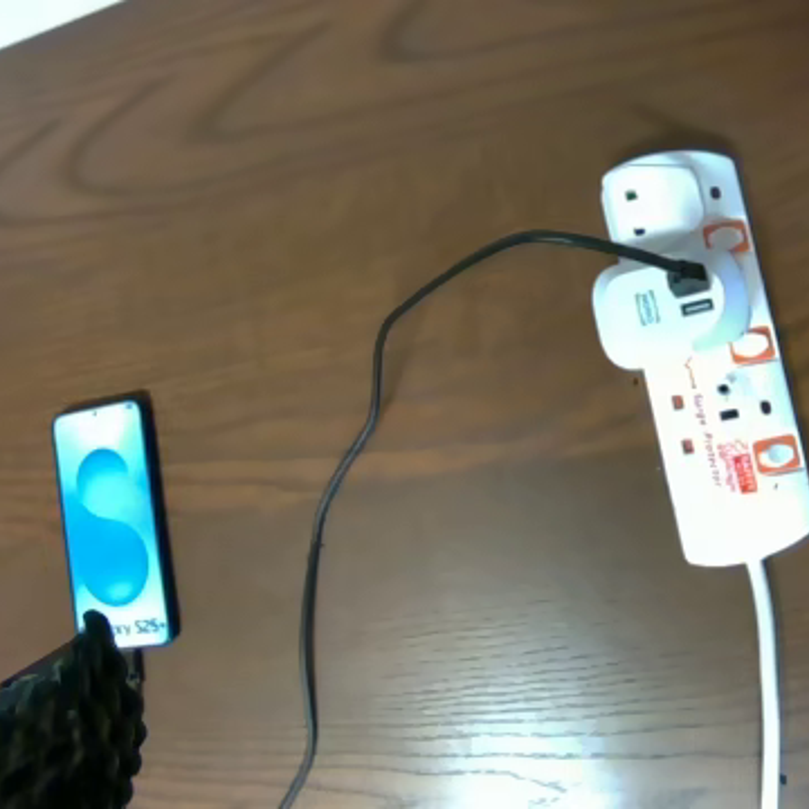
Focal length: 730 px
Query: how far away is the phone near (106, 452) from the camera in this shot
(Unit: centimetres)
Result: The phone near (106, 452) sits about 47.3 centimetres away.
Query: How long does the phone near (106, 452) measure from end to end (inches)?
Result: Best guess, 6.3 inches.
